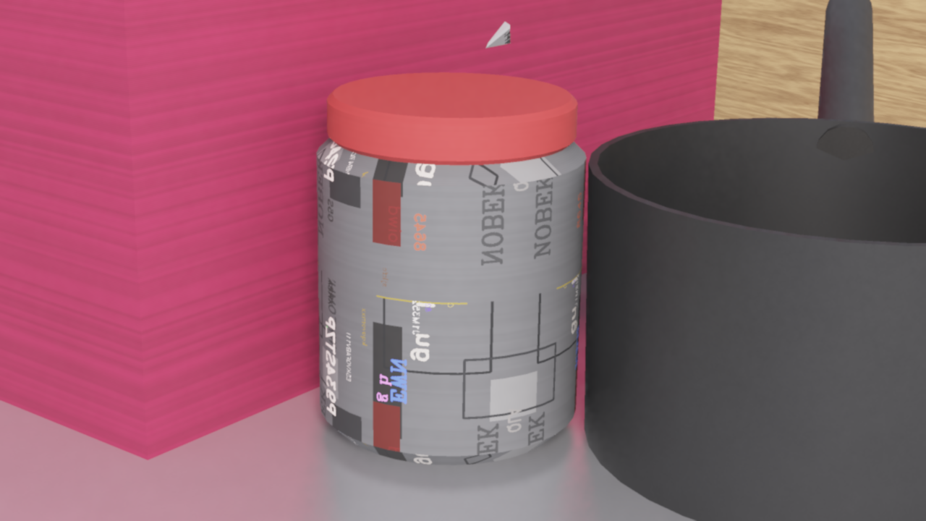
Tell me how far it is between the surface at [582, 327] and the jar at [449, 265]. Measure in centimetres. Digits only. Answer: 16.7
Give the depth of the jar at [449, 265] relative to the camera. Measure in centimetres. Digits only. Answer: 45.8
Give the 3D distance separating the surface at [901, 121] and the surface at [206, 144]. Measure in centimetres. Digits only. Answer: 75.4
